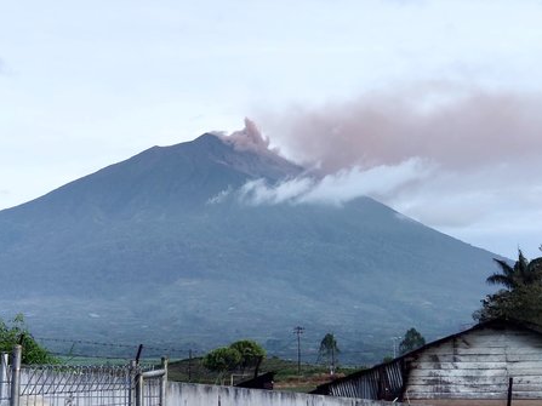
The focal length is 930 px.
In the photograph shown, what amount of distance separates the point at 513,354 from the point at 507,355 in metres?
0.16

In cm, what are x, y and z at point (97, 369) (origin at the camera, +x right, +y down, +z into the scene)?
(-260, 249, 1407)

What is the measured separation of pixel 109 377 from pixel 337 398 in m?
6.35

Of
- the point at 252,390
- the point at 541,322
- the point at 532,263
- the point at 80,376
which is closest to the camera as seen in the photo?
the point at 80,376

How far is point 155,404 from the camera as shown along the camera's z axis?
15476 millimetres

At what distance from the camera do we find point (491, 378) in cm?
2496

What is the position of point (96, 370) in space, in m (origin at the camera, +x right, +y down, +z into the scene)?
(-2.63, 2.52, 14.13)

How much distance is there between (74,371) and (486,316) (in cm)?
5834

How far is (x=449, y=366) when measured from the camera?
25.3 metres

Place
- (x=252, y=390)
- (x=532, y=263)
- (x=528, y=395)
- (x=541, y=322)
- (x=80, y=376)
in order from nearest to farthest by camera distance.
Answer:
(x=80, y=376), (x=252, y=390), (x=528, y=395), (x=541, y=322), (x=532, y=263)

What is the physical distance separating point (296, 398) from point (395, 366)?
7.96m

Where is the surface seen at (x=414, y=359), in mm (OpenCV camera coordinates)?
(3932, 4297, 25632)

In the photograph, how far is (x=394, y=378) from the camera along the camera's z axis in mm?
26154

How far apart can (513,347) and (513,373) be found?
0.71m

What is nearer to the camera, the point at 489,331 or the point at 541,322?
the point at 489,331

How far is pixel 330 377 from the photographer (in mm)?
76124

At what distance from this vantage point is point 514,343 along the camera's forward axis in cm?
2501

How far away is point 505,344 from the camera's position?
25.0m

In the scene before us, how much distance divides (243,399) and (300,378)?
6038 cm

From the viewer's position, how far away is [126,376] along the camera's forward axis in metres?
14.3

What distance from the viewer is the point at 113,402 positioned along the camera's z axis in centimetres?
1432

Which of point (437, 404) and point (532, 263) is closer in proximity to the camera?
point (437, 404)

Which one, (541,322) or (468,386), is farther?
(541,322)
